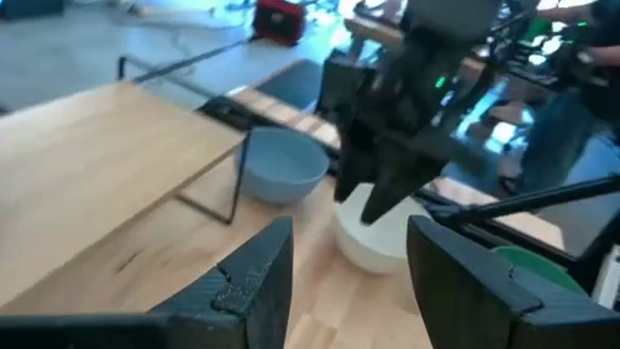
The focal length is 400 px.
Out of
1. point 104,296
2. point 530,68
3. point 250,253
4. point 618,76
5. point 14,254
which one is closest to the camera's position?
point 250,253

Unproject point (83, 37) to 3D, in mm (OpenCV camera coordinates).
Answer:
(-1884, -1136, 3293)

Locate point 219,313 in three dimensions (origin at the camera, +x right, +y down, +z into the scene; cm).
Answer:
(-1.3, 2.0, 5.9)

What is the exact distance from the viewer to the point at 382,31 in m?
2.034

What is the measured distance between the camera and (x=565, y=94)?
6.580 ft

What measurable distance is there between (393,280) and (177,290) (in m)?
0.299

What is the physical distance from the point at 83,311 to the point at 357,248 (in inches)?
12.96

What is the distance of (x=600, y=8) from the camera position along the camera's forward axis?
1.826m

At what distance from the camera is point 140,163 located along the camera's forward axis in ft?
1.367

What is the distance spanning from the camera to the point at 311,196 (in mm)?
707

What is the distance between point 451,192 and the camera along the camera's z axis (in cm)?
82.1

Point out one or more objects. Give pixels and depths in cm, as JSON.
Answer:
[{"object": "shelf", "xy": [101, 167], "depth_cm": 39.6}]

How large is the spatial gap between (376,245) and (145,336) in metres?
0.625

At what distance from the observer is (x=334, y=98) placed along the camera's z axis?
34.9cm

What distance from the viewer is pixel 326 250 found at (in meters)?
0.603

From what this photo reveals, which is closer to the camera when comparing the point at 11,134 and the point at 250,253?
the point at 250,253

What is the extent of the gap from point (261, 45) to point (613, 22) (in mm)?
3117

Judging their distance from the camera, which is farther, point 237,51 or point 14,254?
point 237,51
